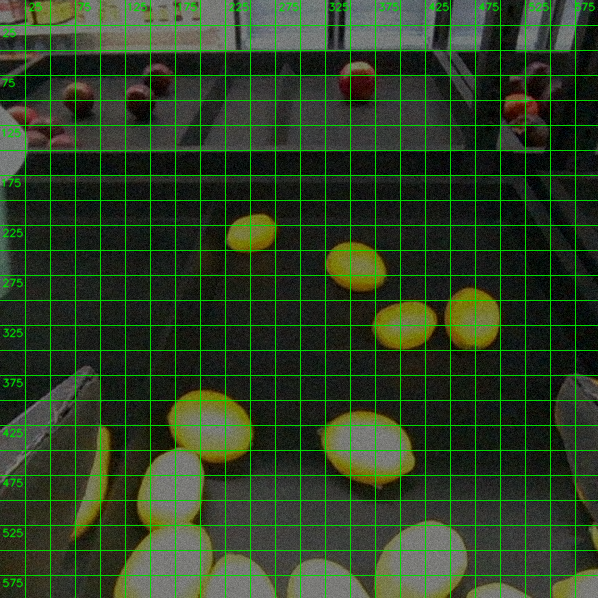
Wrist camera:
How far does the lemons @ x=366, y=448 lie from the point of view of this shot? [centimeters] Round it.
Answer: 54 cm
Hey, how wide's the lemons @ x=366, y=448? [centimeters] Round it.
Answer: 8 cm
